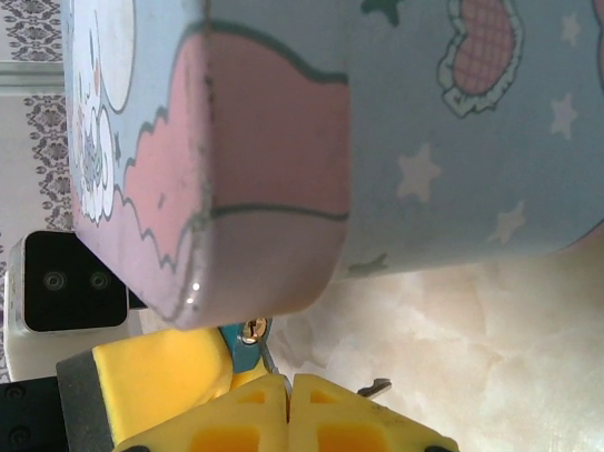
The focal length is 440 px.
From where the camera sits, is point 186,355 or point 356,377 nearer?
point 186,355

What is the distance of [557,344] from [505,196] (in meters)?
0.053

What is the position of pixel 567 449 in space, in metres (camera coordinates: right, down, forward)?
(0.061, 0.052, 0.101)

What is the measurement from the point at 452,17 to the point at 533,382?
8.9 cm

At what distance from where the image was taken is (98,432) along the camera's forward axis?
4.30 inches

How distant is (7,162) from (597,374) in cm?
79.1

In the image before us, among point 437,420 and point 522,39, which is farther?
point 437,420

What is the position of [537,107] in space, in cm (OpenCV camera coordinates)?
(3.5, -1.8, 6.7)

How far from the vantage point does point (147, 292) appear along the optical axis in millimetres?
69

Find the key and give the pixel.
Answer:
(268, 360)

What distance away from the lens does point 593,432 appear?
0.095 metres

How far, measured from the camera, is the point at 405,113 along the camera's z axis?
0.182 ft

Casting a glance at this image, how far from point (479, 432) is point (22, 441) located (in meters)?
0.138

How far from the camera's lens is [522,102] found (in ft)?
0.215

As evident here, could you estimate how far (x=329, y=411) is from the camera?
7.4cm

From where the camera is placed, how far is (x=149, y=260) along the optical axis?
0.066 meters

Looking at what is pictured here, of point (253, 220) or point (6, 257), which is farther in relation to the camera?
point (6, 257)

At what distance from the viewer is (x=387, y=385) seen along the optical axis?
6.07 inches

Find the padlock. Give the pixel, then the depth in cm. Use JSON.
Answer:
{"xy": [239, 338], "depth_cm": 11.0}
